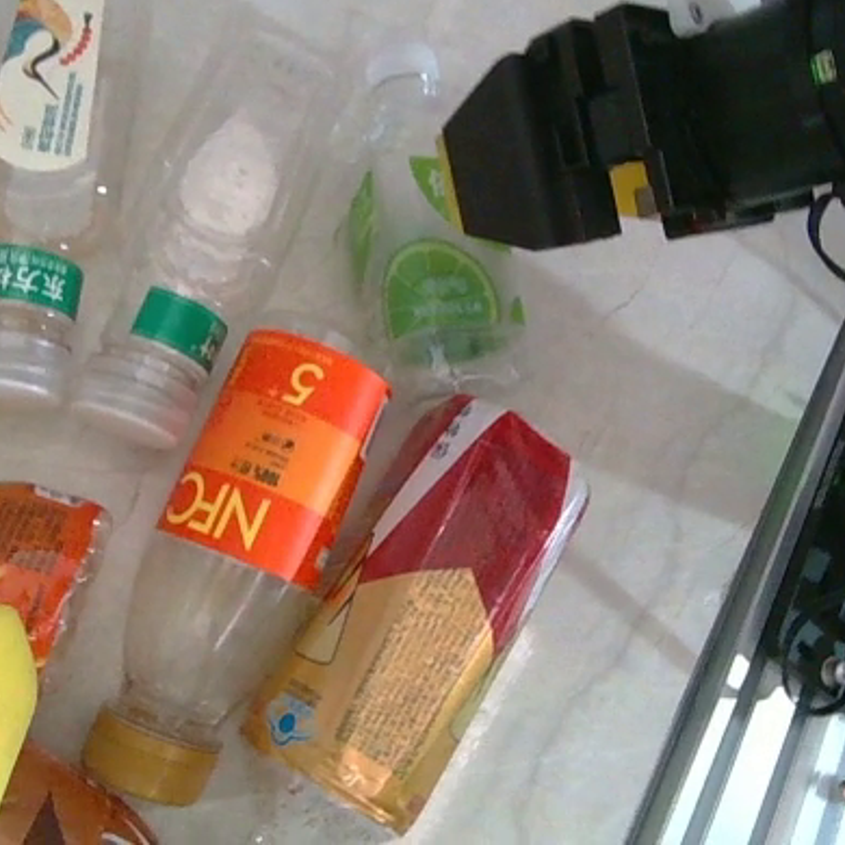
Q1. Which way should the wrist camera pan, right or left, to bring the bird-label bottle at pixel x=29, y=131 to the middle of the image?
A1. left

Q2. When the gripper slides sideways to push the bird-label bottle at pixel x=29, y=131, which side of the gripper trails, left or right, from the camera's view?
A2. right

